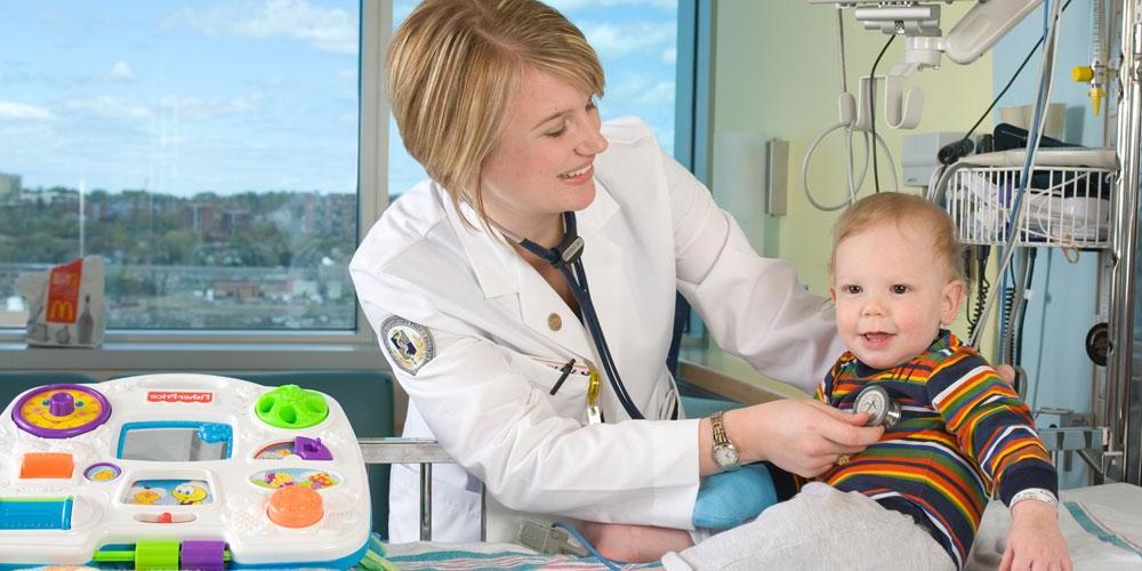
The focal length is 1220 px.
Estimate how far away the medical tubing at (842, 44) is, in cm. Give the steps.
Opposite edges: (839, 7), (844, 92)
Real size ≈ 14.0 cm
Size in pixels = √((844 - 839)² + (92 - 7)²) = 85 px
Depth = focal length × real size / size in pixels = 1220 × 14.0 / 85 = 200.9 cm
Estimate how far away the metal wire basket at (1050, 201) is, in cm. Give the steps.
Opposite edges: (929, 194), (1113, 194)
Real size ≈ 25.8 cm
Size in pixels = 1113 - 929 = 184 px
Depth = focal length × real size / size in pixels = 1220 × 25.8 / 184 = 171.1 cm
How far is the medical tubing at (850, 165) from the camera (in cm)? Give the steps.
Opposite edges: (835, 123), (835, 211)
Real size ≈ 20.1 cm
Size in pixels = 211 - 123 = 88 px
Depth = focal length × real size / size in pixels = 1220 × 20.1 / 88 = 278.7 cm
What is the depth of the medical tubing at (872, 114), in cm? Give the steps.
Opposite edges: (889, 36), (875, 191)
Real size ≈ 29.7 cm
Size in pixels = √((889 - 875)² + (191 - 36)²) = 156 px
Depth = focal length × real size / size in pixels = 1220 × 29.7 / 156 = 232.3 cm
